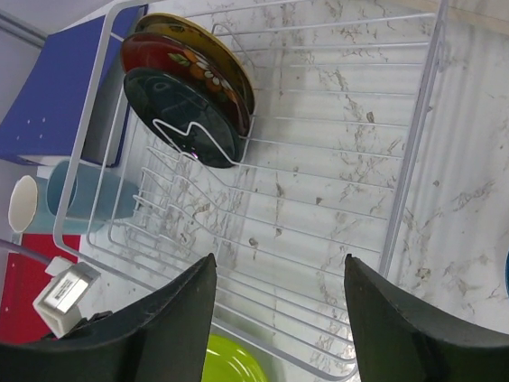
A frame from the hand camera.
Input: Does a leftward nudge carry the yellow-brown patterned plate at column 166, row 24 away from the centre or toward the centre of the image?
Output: Away from the centre
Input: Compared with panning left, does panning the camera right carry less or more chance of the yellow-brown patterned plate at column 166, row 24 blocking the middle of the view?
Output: Less
